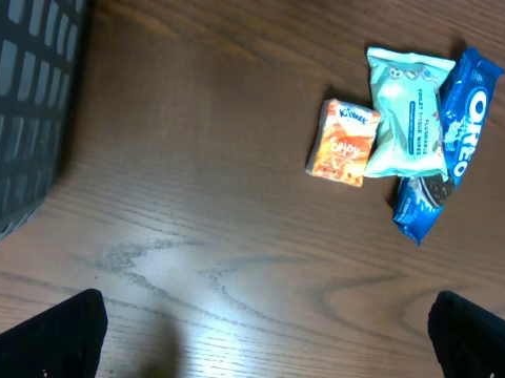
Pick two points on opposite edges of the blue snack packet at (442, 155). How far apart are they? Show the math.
True size ~ 18.7 cm
Edges: (406, 235), (486, 60)
Size in the image = sqrt((486 - 406)**2 + (235 - 60)**2) = 192 px
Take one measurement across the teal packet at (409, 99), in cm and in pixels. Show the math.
True size ~ 11.7 cm
Edges: (408, 176), (411, 54)
Size in the image = sqrt((411 - 408)**2 + (176 - 54)**2) = 122 px
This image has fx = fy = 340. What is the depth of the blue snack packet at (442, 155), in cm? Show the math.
Distance = focal length * true size / size in the image = 340 * 18.7 / 192 = 33.1 cm
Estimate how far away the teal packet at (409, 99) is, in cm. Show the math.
Distance = focal length * true size / size in the image = 340 * 11.7 / 122 = 32.6 cm
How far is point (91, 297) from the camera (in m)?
0.094
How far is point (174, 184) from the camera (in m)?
0.323
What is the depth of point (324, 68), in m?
0.332
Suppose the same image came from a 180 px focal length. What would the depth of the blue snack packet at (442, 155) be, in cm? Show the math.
Distance = focal length * true size / size in the image = 180 * 18.7 / 192 = 17.5 cm
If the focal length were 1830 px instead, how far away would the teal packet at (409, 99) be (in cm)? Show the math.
Distance = focal length * true size / size in the image = 1830 * 11.7 / 122 = 175.5 cm
